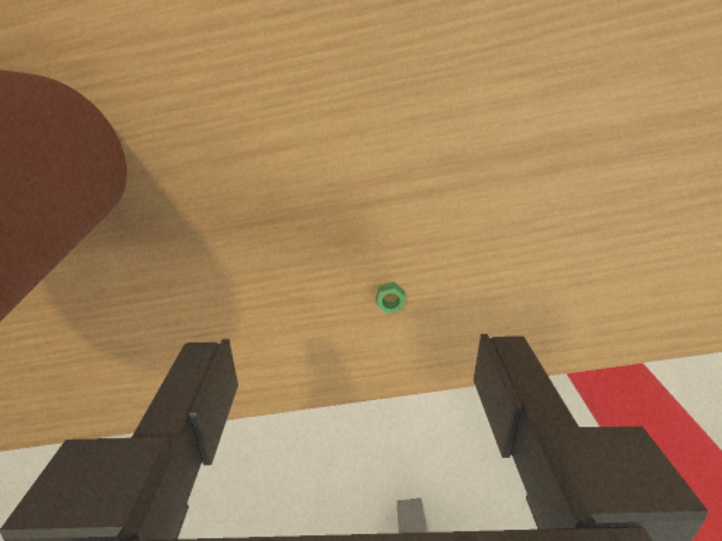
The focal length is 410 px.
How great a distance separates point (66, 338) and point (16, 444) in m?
0.10

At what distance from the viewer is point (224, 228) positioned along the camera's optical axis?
7.38 inches

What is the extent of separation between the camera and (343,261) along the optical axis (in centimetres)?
19.4

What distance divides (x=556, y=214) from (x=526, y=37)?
73 mm

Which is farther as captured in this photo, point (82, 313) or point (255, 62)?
point (82, 313)

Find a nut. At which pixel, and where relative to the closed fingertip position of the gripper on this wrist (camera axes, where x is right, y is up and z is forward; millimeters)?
(391,305), offset (16, 11, 75)

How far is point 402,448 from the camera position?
1265 millimetres

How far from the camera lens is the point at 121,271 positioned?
19.8cm

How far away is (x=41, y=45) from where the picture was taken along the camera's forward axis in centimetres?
15.4

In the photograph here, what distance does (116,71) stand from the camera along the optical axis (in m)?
0.16

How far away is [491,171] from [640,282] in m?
0.10

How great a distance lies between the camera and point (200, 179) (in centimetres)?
17.7

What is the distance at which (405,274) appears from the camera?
0.647 feet

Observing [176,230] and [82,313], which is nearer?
[176,230]

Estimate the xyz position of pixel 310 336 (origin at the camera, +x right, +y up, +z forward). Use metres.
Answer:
(-0.026, -0.034, 0.215)

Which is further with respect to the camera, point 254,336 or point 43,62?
point 254,336

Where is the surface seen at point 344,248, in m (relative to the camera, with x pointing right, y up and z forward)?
(-0.008, 0.010, 0.191)

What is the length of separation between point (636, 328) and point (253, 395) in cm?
20.8
